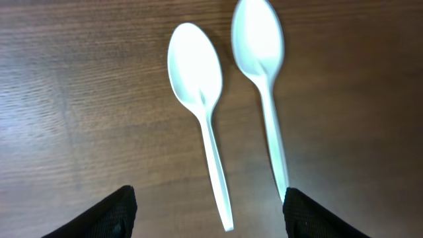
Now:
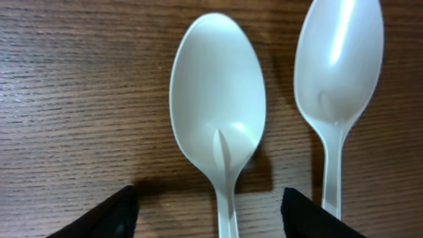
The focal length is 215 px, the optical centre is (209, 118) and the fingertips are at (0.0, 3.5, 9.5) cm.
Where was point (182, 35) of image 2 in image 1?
[171, 37]
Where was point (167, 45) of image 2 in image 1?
[164, 43]
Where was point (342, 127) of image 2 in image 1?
[268, 77]
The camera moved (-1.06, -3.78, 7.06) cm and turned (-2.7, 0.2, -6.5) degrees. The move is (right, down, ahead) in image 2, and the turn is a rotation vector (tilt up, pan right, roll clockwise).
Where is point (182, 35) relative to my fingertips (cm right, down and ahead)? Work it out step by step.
Same point in image 1: (171, 37)
Lens distortion: small
Corrected for the turn = (171, 37) rotated by (2.7, -0.2, 6.5) degrees = (180, 21)
Shift in y = 21 - 35 = -14 px
Pixels from centre = 21 - 118 = -97 px
Depth = (focal length × move down - pixels from centre × move ahead) / shift = (215 × (-3.78) - (-97) × 7.06) / (-14) = (-812.7 - (-684.82)) / (-14) = -127.88 / (-14) = 9.1 cm
Right of the camera = (x - centre x) × depth / focal length = (182 - 209) × 9.1 / 215 = -1.1 cm
Down from the camera = (y - centre y) × depth / focal length = (35 - 118) × 9.1 / 215 = -3.5 cm
From the fingertips = (right, down, depth) - fingertips = (-1.1, -3.5, 9.1) - (0.0, 3.5, 9.5) = (-1.1, -7.0, -0.4) cm
If I closed now, would that point be between the fingertips? no
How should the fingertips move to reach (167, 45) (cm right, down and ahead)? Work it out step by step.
Same point in image 1: (164, 43)
Lens distortion: small, but the shift is too small to rely on once the turn is undone
Depth by eye ≈ 8.8 cm
Right of the camera = (x - centre x) × depth / focal length = (167 - 209) × 8.8 / 215 = -1.7 cm
Down from the camera = (y - centre y) × depth / focal length = (45 - 118) × 8.8 / 215 = -3.0 cm
From the fingertips = (right, down, depth) - fingertips = (-1.7, -3.0, 8.8) - (0.0, 3.5, 9.5) = (-1.7, -6.5, -0.7) cm
If I closed now, would that point be between the fingertips? no
